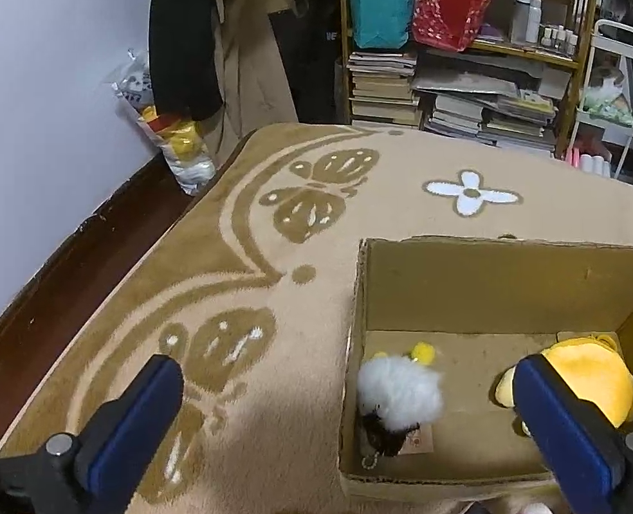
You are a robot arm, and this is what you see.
Can you tell if the spot at (292,47) is more than 1500 mm away from the camera? Answer yes or no.
No.

Which of these two is further from the camera: the spot at (554,342), the spot at (119,289)? Reply in plain English.
Farther: the spot at (119,289)

What's the camera depth reading for the spot at (282,392)? Reply in plain English.
Roughly 297 mm.

Range to the spot at (364,89)? Reply in plain English.
The depth is 1086 mm.

Range to the spot at (88,170)? Reply in plain English.
The camera is 1024 mm from the spot at (88,170).

What's the z-distance of the spot at (484,25) from the camera? Reply in plain English.
I'd estimate 944 mm.

